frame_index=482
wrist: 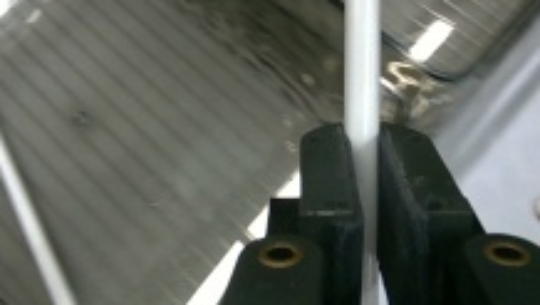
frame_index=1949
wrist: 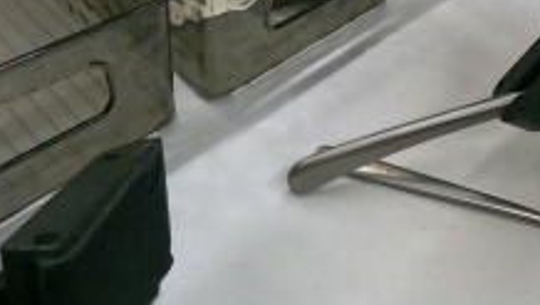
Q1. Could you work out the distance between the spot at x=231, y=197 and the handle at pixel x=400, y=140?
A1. 8.1 cm

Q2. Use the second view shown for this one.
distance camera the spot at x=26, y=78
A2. 18.9 cm

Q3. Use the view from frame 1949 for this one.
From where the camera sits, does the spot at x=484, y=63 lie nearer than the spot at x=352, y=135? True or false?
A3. False

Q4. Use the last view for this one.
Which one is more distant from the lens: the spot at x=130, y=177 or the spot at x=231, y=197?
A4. The spot at x=231, y=197

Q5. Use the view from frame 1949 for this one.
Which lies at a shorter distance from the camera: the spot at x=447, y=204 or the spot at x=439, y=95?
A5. The spot at x=447, y=204

